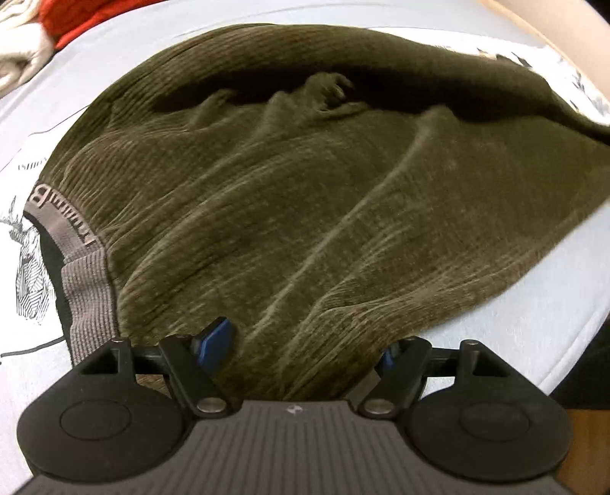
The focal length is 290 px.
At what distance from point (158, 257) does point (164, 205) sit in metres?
0.04

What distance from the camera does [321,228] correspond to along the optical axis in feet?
0.61

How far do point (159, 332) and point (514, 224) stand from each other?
285 mm

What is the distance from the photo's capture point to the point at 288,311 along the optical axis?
0.525ft

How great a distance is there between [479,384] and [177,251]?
0.551 feet

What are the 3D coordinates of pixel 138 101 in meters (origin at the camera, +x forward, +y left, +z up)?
(0.218, 0.155, 0.153)

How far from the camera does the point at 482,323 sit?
176mm

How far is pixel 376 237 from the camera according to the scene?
0.18 meters

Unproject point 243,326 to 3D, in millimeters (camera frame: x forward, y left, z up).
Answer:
(158, 30, -40)

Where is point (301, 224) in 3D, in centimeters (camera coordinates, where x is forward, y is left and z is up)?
(18.5, -0.3, 2.1)

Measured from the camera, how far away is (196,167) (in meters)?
0.21

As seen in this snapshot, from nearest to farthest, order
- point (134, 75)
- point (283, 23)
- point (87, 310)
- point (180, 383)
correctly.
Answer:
point (180, 383)
point (87, 310)
point (134, 75)
point (283, 23)

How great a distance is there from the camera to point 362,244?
0.18 metres

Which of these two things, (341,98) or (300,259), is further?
(341,98)

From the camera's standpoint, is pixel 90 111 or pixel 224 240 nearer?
pixel 224 240

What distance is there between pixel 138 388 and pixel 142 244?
0.13 metres

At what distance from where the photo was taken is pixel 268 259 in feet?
0.58

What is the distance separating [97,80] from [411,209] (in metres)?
0.49

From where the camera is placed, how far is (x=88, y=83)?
31.0cm

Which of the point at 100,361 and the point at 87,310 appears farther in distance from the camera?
the point at 87,310

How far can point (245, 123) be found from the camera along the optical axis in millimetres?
224

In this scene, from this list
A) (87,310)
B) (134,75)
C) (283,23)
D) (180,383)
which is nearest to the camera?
(180,383)

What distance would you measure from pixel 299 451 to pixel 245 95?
0.892 feet
